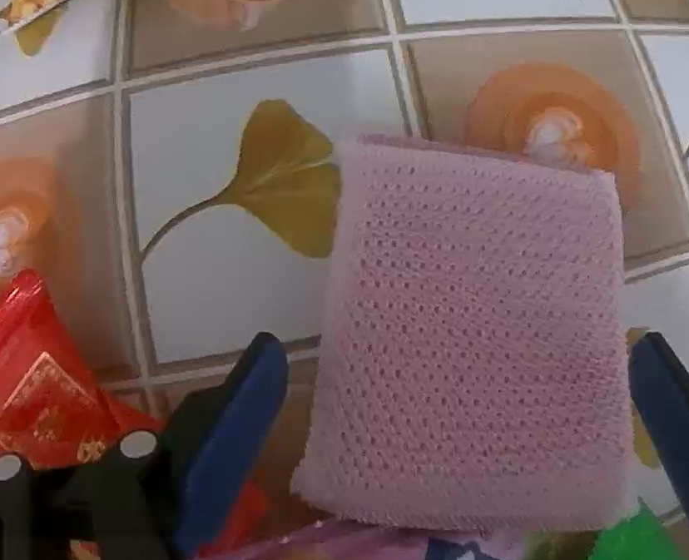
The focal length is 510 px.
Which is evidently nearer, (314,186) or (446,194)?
(446,194)

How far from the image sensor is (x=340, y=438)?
0.395ft

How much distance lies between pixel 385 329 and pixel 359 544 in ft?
0.182

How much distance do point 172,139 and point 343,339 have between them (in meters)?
0.087

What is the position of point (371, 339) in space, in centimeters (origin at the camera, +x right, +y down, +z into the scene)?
(0.6, 1.4, 12.6)

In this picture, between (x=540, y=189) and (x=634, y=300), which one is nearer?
(x=540, y=189)

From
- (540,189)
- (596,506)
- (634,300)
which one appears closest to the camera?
(596,506)

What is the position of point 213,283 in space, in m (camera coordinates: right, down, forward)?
(-0.040, 0.002, 0.154)

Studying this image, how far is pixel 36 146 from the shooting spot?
0.154 m

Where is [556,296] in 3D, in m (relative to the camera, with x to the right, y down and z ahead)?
(0.056, 0.005, 0.128)

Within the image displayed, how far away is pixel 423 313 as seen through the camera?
12.7cm

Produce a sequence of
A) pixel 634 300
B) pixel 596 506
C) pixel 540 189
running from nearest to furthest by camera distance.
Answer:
pixel 596 506 → pixel 540 189 → pixel 634 300

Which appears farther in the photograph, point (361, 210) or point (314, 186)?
point (314, 186)

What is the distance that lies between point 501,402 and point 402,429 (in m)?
0.025

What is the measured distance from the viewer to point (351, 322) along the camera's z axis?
12.7cm

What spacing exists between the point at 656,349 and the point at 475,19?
0.440 feet

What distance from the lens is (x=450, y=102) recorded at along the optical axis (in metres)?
0.162

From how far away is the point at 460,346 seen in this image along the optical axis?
124 mm

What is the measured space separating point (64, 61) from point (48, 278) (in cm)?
7.8

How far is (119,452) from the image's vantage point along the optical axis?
8.1 centimetres

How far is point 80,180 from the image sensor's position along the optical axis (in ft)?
0.506

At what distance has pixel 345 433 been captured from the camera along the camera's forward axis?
0.121 meters

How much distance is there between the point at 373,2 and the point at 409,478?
154 millimetres
